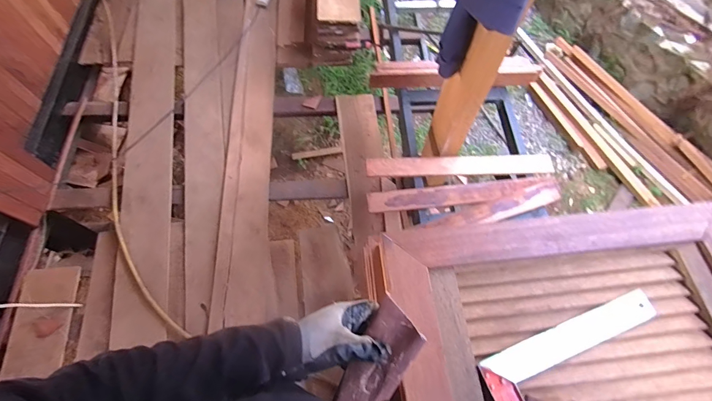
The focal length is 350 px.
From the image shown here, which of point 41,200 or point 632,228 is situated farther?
point 41,200

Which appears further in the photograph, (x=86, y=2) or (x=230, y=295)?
(x=86, y=2)

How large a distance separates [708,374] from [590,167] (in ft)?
7.312

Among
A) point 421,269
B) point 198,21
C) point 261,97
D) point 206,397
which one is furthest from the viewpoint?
point 198,21

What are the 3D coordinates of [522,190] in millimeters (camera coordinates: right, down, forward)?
(519, -32, 1100)

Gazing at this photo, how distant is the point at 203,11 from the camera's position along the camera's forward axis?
1.901 m

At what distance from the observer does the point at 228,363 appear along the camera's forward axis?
35.8cm

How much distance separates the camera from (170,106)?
1.639 m

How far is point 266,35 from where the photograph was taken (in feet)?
6.101

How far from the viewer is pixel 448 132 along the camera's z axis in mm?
1101

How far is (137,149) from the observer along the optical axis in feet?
5.143

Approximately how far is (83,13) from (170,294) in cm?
148.2

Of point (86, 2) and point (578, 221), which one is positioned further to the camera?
point (86, 2)

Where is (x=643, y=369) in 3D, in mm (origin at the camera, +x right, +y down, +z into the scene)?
(420, 247, 515)

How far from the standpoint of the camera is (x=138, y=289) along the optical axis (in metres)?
1.331

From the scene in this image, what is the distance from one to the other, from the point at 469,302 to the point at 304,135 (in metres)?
2.116

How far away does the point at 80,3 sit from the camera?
1.711 meters

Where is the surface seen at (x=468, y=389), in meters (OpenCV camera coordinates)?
(0.155, 0.261, 0.487)

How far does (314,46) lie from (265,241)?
1.033 meters

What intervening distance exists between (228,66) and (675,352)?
6.224 ft

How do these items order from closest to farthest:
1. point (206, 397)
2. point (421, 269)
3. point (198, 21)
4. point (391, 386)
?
point (206, 397) < point (391, 386) < point (421, 269) < point (198, 21)

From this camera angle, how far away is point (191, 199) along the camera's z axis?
4.881 feet

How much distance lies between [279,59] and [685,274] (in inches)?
70.21
